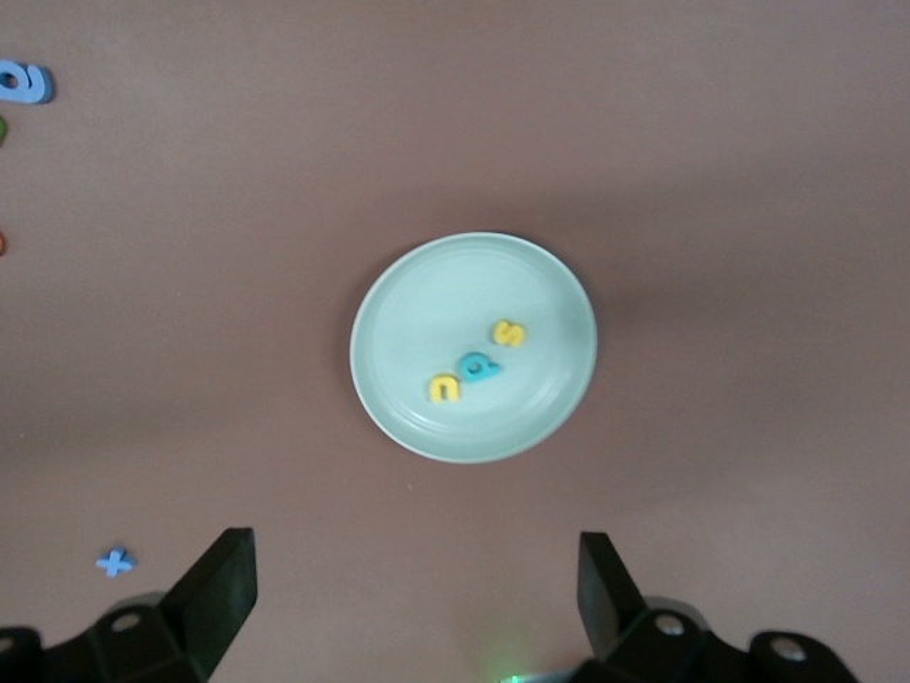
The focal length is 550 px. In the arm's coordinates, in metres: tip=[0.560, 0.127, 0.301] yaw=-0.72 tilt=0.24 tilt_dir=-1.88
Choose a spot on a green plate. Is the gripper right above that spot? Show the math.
Green plate: at (428, 298)
Where the gripper would land: (405, 297)
Gap right in the picture ≈ 0.018 m
Gap up in the picture ≈ -0.001 m
Picture right, in the arm's axes = (cos(yaw), sin(yaw)) = (cos(-0.72), sin(-0.72)) = (0.752, -0.659)
Picture up, in the arm's axes = (-sin(yaw), cos(yaw)) = (0.659, 0.752)
Move = gap right · picture right + gap up · picture up = 0.018 · (0.752, -0.659) + (-0.001) · (0.659, 0.752) = (0.013, -0.013) m
Goal = tip + move = (0.560, 0.127) + (0.013, -0.013) = (0.573, 0.114) m
Length of the move = √(0.013² + (-0.013)²) = 0.018 m
Lined up (within 0.02 m)? 0.018 < 0.02, so yes
